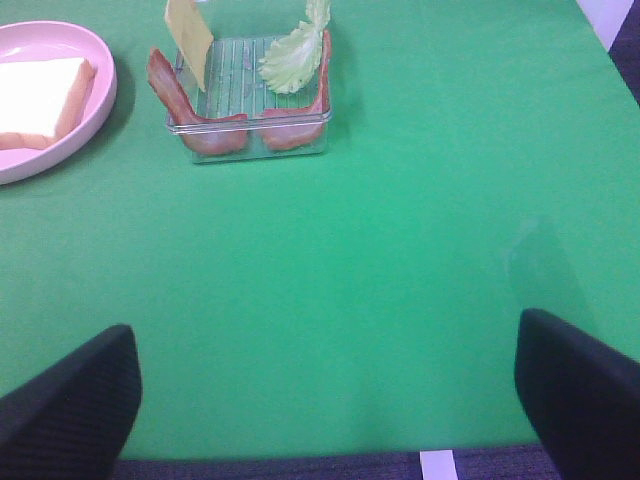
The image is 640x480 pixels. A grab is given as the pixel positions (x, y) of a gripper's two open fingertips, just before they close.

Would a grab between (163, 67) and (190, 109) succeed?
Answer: No

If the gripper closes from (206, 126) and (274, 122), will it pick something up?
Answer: No

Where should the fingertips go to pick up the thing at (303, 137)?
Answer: [[138, 90], [213, 85]]

